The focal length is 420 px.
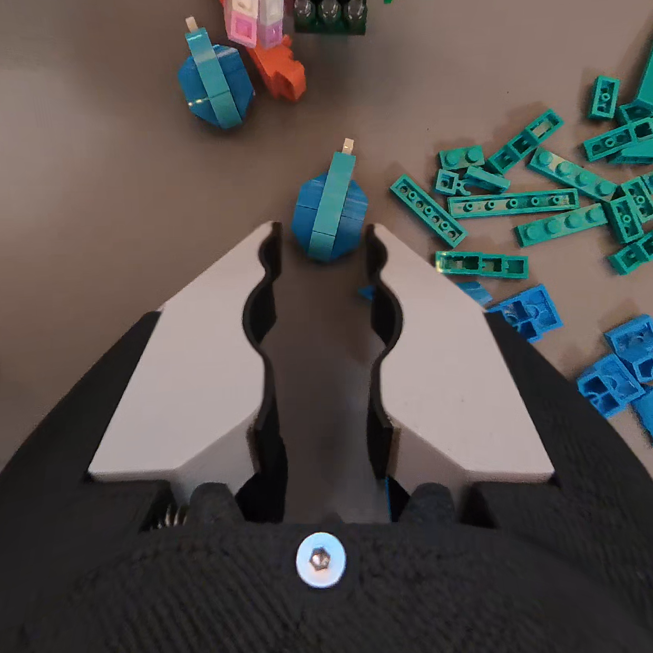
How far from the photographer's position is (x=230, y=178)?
15.5 cm

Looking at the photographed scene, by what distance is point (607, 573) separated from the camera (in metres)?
0.06

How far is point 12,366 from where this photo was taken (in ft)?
0.51

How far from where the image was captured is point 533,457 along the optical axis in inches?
2.71

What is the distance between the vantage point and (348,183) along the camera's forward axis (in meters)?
0.14

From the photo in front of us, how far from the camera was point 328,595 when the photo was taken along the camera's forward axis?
53 millimetres

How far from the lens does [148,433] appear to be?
0.07 meters

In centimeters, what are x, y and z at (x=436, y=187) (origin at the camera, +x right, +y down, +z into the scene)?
(4.0, -5.1, 14.8)

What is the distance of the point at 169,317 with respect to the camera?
0.09 meters

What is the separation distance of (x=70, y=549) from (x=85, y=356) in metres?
0.11

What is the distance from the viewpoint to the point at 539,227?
15.1 centimetres

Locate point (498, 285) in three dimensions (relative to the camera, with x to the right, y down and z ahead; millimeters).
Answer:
(63, -17, 155)

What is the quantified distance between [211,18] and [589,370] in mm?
194

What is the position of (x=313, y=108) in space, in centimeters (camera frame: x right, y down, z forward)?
(-0.5, -8.6, 15.4)
